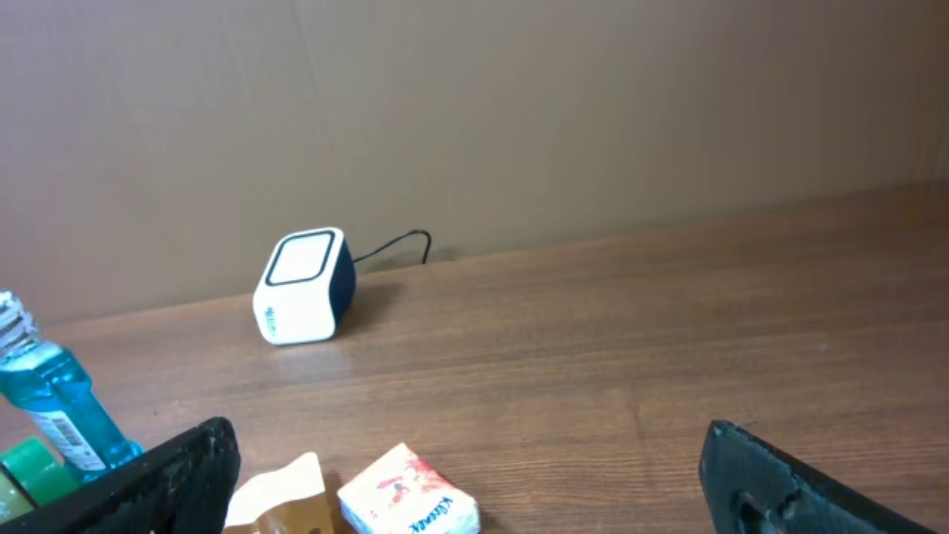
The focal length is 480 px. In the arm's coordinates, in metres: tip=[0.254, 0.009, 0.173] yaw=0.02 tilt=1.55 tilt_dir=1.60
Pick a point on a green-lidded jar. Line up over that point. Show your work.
Green-lidded jar: pixel (37, 481)
Where the gripper would land: below the picture
Gap right in the picture ≈ -0.330 m
Gap up in the picture ≈ 0.158 m
Picture right, in the arm's axes = (cos(yaw), sin(yaw)) = (cos(0.02), sin(0.02)) = (1.000, 0.020)
Picture up, in the arm's axes = (-sin(yaw), cos(yaw)) = (-0.020, 1.000)
Move = gap right · picture right + gap up · picture up = -0.330 · (1.000, 0.020) + 0.158 · (-0.020, 1.000) = (-0.333, 0.151) m
Target = tip + move = (0.254, 0.009) + (-0.333, 0.151) = (-0.079, 0.160) m
Distance to move = √((-0.333)² + 0.151²) = 0.366 m
Already lined up (within 0.02 m)? 0.366 ≥ 0.02, so no
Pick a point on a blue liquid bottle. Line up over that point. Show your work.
Blue liquid bottle: pixel (45, 378)
Where the gripper would land: below the picture
Gap right in the picture ≈ -0.295 m
Gap up in the picture ≈ 0.172 m
Picture right, in the arm's axes = (cos(yaw), sin(yaw)) = (cos(0.02), sin(0.02)) = (1.000, 0.020)
Picture up, in the arm's axes = (-sin(yaw), cos(yaw)) = (-0.020, 1.000)
Move = gap right · picture right + gap up · picture up = -0.295 · (1.000, 0.020) + 0.172 · (-0.020, 1.000) = (-0.298, 0.166) m
Target = tip + move = (0.254, 0.009) + (-0.298, 0.166) = (-0.044, 0.175) m
Distance to move = √((-0.298)² + 0.166²) = 0.341 m
Already lined up (within 0.02 m)? 0.341 ≥ 0.02, so no
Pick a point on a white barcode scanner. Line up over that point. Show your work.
White barcode scanner: pixel (304, 291)
Where the gripper would land: below the picture
Gap right in the picture ≈ -0.207 m
Gap up in the picture ≈ 0.370 m
Picture right, in the arm's axes = (cos(yaw), sin(yaw)) = (cos(0.02), sin(0.02)) = (1.000, 0.020)
Picture up, in the arm's axes = (-sin(yaw), cos(yaw)) = (-0.020, 1.000)
Move = gap right · picture right + gap up · picture up = -0.207 · (1.000, 0.020) + 0.370 · (-0.020, 1.000) = (-0.214, 0.366) m
Target = tip + move = (0.254, 0.009) + (-0.214, 0.366) = (0.040, 0.375) m
Distance to move = √((-0.214)² + 0.366²) = 0.424 m
Already lined up (within 0.02 m)? 0.424 ≥ 0.02, so no
